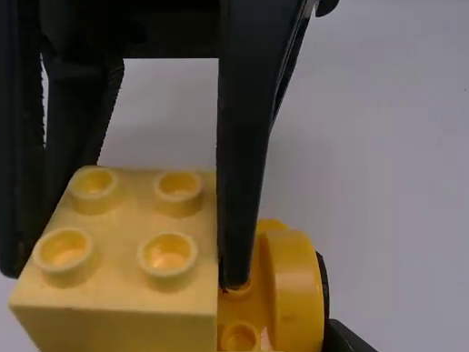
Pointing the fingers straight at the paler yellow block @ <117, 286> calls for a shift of 0.015 meters to the left and 0.036 meters up.
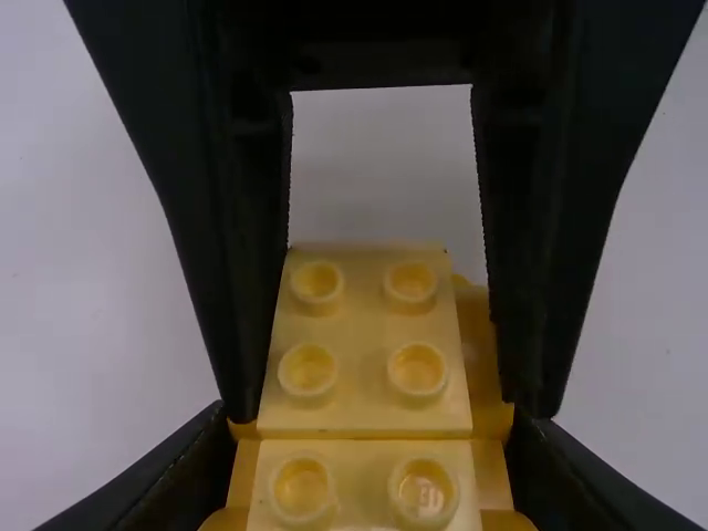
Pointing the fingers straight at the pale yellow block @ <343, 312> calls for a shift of 0.004 meters to the left and 0.034 meters up.
